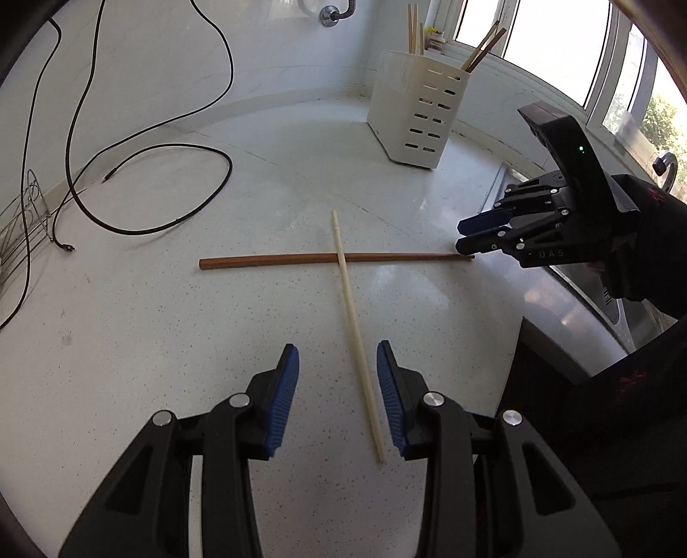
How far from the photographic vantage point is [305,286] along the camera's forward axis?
0.193 m

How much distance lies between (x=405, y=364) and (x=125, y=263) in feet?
0.809

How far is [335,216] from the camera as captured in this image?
0.798ft

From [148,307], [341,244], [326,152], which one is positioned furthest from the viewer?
[326,152]

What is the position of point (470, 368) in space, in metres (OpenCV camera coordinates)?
(0.096, 0.059, 0.171)

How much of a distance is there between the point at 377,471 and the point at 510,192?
0.273 m

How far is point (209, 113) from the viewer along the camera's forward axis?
365mm

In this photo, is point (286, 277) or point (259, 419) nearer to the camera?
point (259, 419)

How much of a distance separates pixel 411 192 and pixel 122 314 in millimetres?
327

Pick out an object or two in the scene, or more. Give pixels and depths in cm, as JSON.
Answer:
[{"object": "slotted holder", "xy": [419, 111], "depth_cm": 27.9}, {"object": "pale chopstick", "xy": [356, 338], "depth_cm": 17.1}, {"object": "white bench", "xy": [150, 344], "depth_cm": 14.4}, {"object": "brown chopstick", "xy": [266, 259], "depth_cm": 19.7}]

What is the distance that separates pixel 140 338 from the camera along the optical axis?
14.4 centimetres

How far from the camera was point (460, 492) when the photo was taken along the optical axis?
0.042m

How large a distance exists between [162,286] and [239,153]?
0.751 ft

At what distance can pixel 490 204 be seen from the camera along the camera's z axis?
32.4 centimetres

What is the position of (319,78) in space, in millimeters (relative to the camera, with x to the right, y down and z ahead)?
(-52, -533, 512)

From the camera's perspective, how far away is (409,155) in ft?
1.095

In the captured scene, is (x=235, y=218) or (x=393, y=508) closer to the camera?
(x=393, y=508)

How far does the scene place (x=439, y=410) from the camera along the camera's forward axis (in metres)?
0.071
